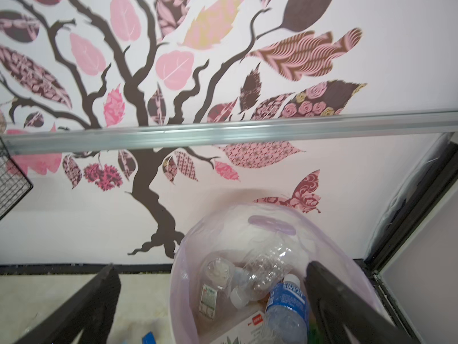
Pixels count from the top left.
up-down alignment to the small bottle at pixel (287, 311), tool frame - Down 24.4 centimeters
